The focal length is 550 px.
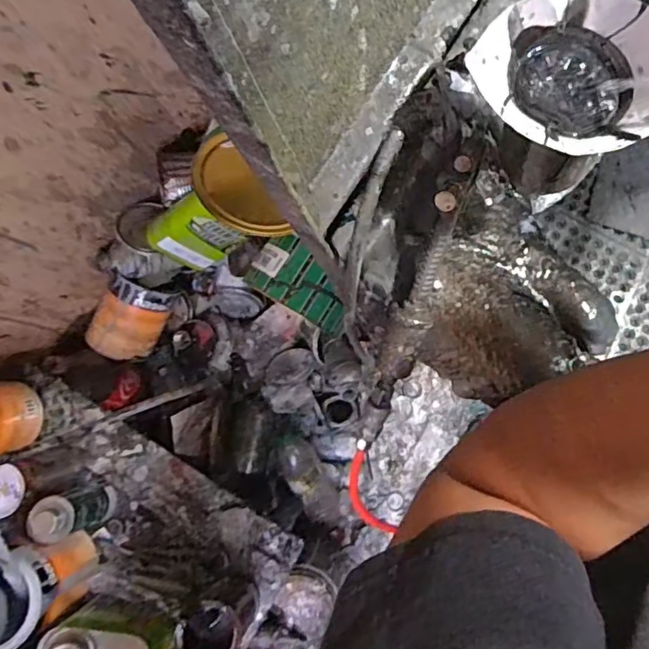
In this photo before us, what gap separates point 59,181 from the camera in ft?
2.651

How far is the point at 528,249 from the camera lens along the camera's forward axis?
0.515m

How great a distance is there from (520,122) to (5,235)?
0.703m

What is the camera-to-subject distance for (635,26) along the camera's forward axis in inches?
12.05

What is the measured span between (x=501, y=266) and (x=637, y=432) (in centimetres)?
29.8

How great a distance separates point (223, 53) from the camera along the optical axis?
20.9 cm

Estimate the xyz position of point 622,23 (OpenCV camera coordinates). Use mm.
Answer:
(196, -198, 311)

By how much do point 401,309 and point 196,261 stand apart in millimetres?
537

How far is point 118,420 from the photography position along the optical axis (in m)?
0.887

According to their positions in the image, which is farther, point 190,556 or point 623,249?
point 623,249

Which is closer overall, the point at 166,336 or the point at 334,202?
the point at 334,202

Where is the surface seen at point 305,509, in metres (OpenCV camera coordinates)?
(-0.021, 0.363, 1.217)

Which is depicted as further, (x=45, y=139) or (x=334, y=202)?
(x=45, y=139)

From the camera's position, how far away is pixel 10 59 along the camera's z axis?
0.648 metres

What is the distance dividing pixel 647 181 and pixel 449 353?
1160 mm

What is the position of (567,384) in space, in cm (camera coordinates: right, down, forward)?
(12.1, 2.8, 26.2)

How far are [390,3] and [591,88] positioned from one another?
14.5 cm

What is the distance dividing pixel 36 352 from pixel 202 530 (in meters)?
0.390

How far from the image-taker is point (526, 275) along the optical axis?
508mm

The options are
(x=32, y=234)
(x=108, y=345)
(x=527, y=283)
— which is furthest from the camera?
(x=108, y=345)

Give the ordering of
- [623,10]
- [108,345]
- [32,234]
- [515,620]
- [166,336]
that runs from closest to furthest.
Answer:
[515,620] < [623,10] < [32,234] < [108,345] < [166,336]

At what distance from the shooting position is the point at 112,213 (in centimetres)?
92.2

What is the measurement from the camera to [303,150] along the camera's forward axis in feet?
1.073
